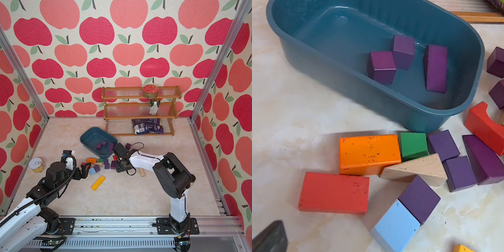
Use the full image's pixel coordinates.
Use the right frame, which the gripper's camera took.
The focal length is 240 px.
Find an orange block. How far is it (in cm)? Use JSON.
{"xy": [368, 154], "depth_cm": 23.1}
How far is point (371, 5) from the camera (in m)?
0.361
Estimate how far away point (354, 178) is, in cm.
22.9
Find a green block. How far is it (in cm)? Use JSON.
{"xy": [414, 144], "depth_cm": 26.6}
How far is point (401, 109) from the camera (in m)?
0.253
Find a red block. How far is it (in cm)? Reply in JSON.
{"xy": [333, 193], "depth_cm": 21.8}
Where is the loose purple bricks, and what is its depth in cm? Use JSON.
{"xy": [459, 171], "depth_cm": 26.2}
